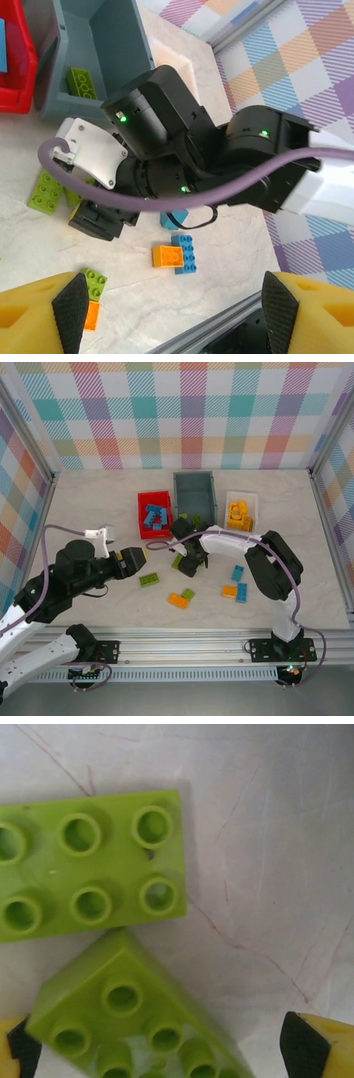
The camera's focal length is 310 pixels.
Query: Determine how far the end effector tips are from the glossy lime-green studded plastic brick @ <135, 1039>. Report lengths in inches.
Result: 0.6 in
Query: Where does the flat eight-stud lime brick @ <49, 870> sit relative to the end effector, in its frame, along all three axes, in inches?
Result: Left 1.0 in, then up 2.0 in, then forward 0.0 in
